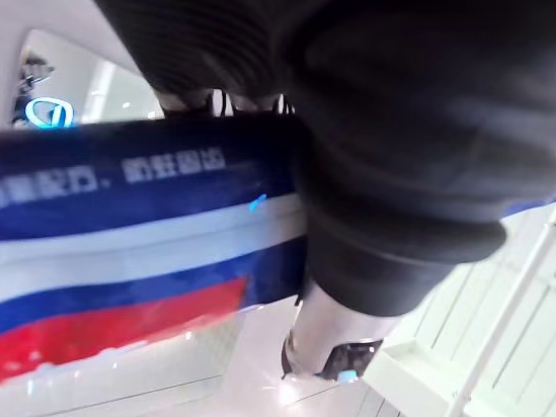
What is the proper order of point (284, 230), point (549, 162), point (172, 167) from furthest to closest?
1. point (284, 230)
2. point (172, 167)
3. point (549, 162)

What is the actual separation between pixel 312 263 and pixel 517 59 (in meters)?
0.052

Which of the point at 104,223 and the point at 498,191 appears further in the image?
the point at 104,223

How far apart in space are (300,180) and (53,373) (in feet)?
0.272

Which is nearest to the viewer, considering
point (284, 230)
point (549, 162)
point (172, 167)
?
point (549, 162)

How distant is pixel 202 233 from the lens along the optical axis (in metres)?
0.087

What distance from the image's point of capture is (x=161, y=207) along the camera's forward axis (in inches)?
3.11

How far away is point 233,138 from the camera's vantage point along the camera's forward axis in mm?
81

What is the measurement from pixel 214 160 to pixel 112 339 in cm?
5.7

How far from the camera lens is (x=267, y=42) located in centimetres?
5.6

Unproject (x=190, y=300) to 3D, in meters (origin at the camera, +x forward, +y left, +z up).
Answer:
(0.091, 0.026, -0.027)

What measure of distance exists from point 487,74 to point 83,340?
103 mm

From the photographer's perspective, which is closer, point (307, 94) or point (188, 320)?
point (307, 94)

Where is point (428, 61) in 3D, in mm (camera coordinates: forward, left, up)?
(39, -20, 19)

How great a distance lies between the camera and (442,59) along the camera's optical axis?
39 mm

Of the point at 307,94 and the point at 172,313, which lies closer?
the point at 307,94

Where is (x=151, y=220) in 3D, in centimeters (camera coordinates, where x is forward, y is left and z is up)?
(8.2, 3.3, -0.3)

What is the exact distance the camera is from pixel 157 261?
0.086 m

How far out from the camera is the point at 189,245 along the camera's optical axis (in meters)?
0.087

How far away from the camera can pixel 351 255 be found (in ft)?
0.201

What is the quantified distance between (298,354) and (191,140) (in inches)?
3.07

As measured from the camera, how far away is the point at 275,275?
0.319 ft
